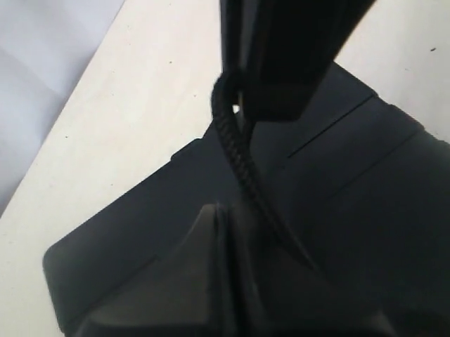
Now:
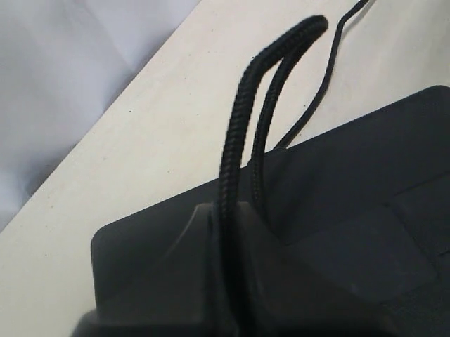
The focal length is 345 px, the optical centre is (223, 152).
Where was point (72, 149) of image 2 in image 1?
[19, 184]
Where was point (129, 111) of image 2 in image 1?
[66, 136]
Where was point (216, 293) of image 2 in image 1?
on the gripper
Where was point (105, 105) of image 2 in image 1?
[42, 136]
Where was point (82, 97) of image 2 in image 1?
[17, 133]
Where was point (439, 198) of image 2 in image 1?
[319, 153]
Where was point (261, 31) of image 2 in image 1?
[174, 36]
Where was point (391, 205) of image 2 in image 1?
[284, 167]
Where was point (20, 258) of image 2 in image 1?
out of view
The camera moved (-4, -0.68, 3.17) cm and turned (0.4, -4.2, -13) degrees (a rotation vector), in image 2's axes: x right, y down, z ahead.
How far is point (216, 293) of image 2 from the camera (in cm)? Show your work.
Match in image 1: it moves with the camera, so can't triangulate
Depth ≈ 6.5 cm
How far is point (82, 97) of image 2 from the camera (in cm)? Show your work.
Match in image 1: (17, 133)
Lens distortion: small
Corrected for the turn = (17, 133) rotated by (-0.4, 4.2, 13) degrees = (59, 95)
Parallax in x = 59 − 82 = -23 px
Pixels from centre = 59 − 223 = -164 px
Depth = (focal length × move right − pixels from centre × move ahead) / parallax = (345 × (-4) − (-164) × 3.17) / (-23) = (-1380 − (-519.88)) / (-23) = -860.12 / (-23) = 37.4 cm
